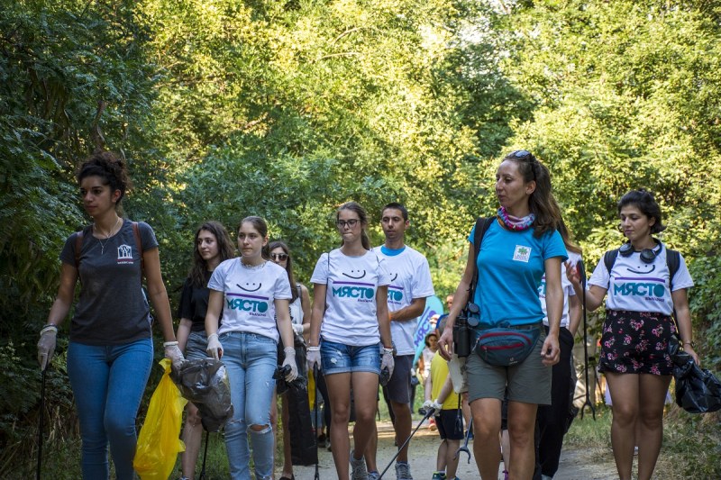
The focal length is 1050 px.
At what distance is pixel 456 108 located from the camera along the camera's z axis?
80.9 feet

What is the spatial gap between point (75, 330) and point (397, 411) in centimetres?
366

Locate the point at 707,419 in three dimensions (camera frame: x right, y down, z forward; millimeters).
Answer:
(3981, 2055, 12047)

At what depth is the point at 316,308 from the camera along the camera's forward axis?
8.16 metres

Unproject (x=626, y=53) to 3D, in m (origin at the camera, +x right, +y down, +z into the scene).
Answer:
(5.05, -3.54, 19.92)

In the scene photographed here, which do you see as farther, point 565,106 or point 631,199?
point 565,106

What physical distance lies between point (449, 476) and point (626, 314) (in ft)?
8.90

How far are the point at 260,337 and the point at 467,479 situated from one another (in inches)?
154

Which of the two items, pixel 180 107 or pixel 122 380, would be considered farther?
pixel 180 107

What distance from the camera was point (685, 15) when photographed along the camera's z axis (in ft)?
63.0

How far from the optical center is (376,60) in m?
21.0

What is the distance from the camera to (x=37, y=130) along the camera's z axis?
27.6 feet

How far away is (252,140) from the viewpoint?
63.4ft

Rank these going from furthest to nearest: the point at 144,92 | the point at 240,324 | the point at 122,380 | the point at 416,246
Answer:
1. the point at 416,246
2. the point at 144,92
3. the point at 240,324
4. the point at 122,380

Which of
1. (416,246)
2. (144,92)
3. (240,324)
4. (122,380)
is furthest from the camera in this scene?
(416,246)

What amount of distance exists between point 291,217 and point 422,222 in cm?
636

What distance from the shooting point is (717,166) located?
711 inches

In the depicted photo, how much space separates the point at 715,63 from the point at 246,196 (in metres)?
8.31

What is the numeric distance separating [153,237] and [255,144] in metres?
12.8

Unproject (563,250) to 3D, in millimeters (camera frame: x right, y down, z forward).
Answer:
(1187, 63, 6141)

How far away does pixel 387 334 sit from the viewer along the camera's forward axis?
831 cm

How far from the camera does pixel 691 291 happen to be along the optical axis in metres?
13.0

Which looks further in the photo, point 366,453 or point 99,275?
point 366,453
